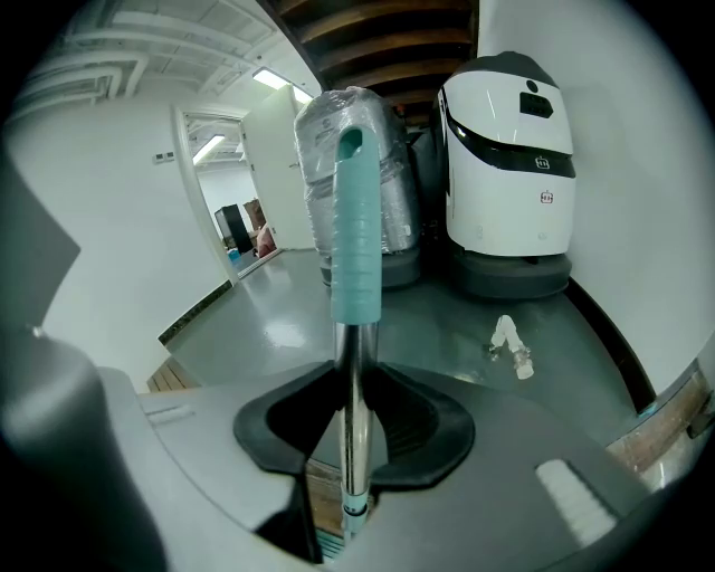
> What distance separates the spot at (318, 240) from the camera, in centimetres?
Maybe 97.8 centimeters.
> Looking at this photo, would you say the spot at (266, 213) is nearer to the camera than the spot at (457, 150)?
no
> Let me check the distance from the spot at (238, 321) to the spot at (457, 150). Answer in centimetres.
Around 158.5 centimeters.
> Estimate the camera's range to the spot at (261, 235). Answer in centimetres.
Maybe 240.3 centimeters.
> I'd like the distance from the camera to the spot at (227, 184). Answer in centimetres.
Depth: 323.2 centimeters.
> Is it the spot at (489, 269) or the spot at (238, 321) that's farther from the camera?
Probably the spot at (238, 321).
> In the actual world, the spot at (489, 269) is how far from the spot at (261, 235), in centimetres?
Estimated: 280.2 centimeters.
